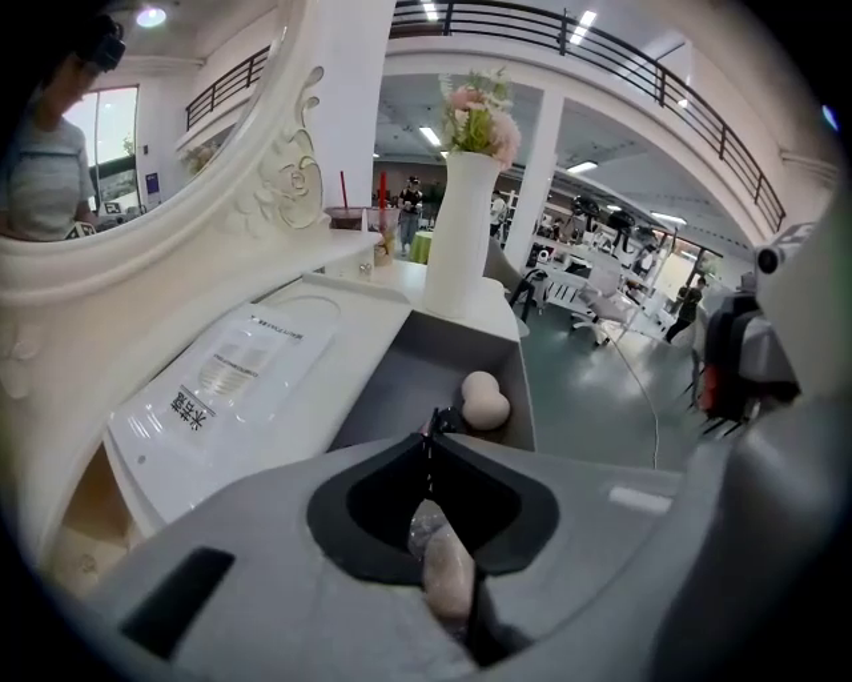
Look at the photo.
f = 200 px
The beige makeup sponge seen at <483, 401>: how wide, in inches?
Approximately 1.6 inches.
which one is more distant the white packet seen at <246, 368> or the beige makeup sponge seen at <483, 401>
The beige makeup sponge.
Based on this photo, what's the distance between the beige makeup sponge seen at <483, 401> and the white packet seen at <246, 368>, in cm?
Approximately 17.9 centimetres.
